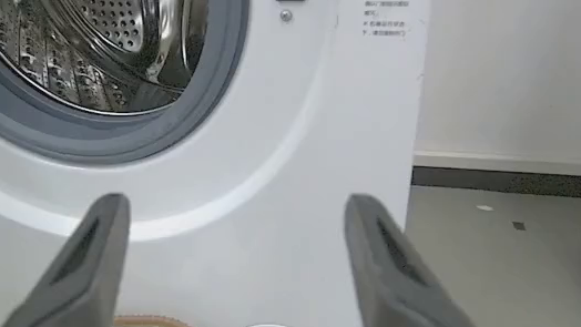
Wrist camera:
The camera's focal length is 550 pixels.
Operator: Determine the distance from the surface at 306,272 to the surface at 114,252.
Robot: It's about 42.7cm.
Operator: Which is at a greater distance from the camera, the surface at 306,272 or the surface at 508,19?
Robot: The more distant is the surface at 508,19.
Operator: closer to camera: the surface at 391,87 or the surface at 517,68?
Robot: The closer one is the surface at 391,87.
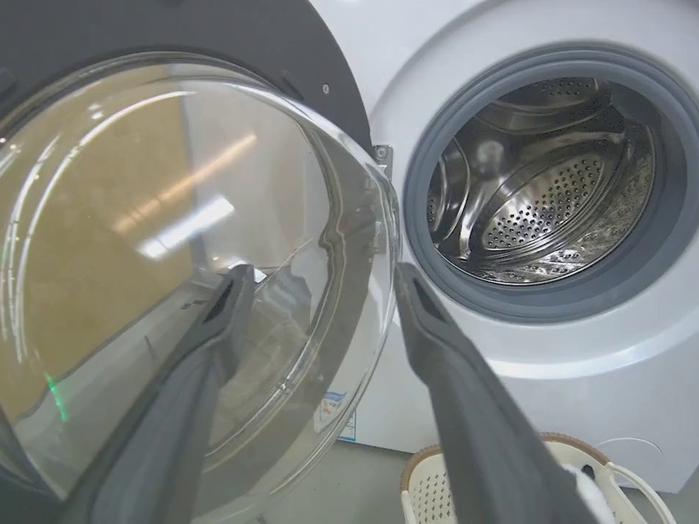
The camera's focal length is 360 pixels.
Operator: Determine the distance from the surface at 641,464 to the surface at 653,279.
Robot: It's about 31.4cm.
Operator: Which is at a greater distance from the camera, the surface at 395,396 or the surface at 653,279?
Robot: The more distant is the surface at 395,396.
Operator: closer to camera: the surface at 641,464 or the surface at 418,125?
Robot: The closer one is the surface at 418,125.
